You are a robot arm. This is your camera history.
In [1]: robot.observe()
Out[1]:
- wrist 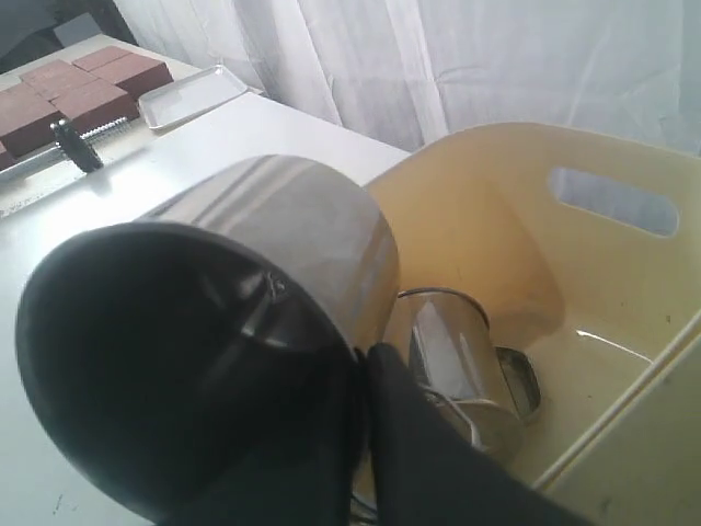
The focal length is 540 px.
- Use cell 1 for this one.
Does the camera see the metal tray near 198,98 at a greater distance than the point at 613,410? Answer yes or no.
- yes
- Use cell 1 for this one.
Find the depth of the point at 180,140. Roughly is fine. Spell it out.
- eighty-three centimetres
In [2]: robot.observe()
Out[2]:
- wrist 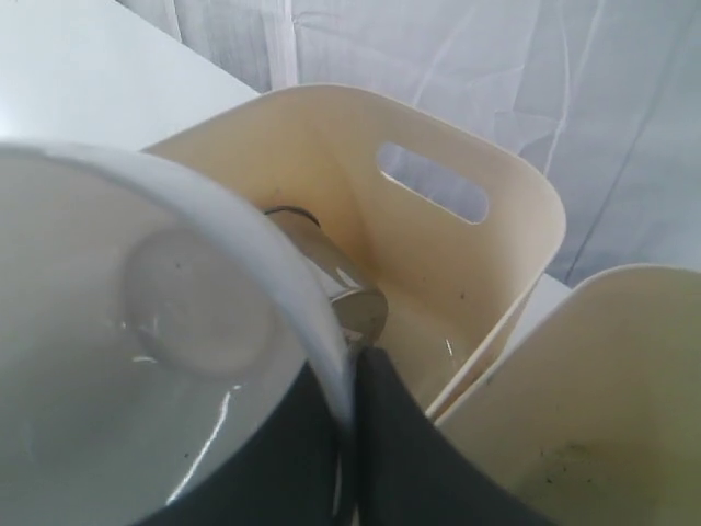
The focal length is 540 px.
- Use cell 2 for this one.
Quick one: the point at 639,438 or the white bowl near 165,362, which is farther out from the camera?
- the point at 639,438
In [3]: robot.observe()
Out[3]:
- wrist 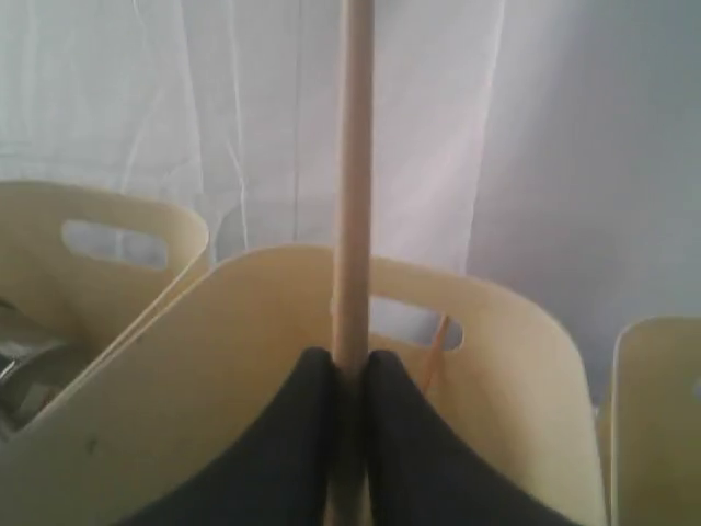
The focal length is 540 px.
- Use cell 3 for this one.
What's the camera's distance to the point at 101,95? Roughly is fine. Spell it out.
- forty-eight centimetres
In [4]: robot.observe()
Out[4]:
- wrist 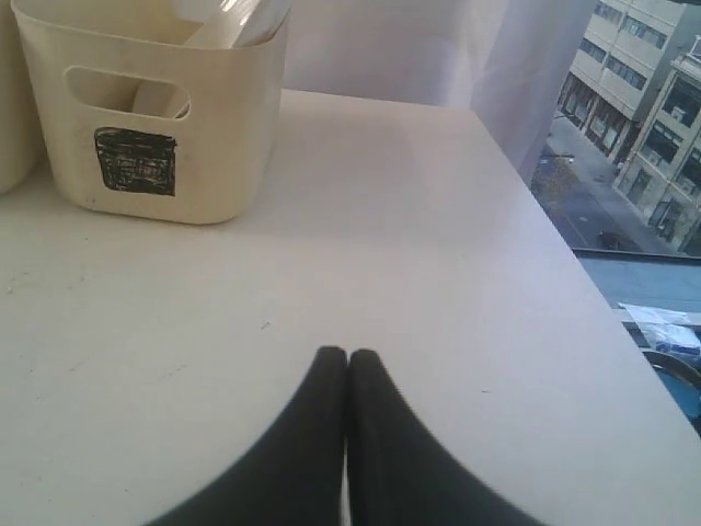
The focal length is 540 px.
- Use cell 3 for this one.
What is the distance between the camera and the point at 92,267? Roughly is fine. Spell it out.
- thirty-seven centimetres
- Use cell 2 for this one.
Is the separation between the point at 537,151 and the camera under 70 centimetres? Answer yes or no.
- yes
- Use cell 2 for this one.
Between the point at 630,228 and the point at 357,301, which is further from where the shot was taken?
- the point at 630,228
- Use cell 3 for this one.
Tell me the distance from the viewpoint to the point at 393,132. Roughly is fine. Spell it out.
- forty-one centimetres
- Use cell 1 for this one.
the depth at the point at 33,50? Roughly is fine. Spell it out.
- one hundred eighty-one centimetres
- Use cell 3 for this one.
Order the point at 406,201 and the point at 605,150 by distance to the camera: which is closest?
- the point at 605,150
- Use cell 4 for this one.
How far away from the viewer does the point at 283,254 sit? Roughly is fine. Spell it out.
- forty-two centimetres
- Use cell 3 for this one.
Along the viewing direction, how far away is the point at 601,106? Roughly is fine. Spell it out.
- thirty-six centimetres
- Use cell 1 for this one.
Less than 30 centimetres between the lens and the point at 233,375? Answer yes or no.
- yes
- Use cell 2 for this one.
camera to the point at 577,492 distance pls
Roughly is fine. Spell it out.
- twenty-seven centimetres
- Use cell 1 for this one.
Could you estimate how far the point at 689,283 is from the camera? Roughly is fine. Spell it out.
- twenty-eight centimetres
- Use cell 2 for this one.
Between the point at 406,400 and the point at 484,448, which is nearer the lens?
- the point at 406,400
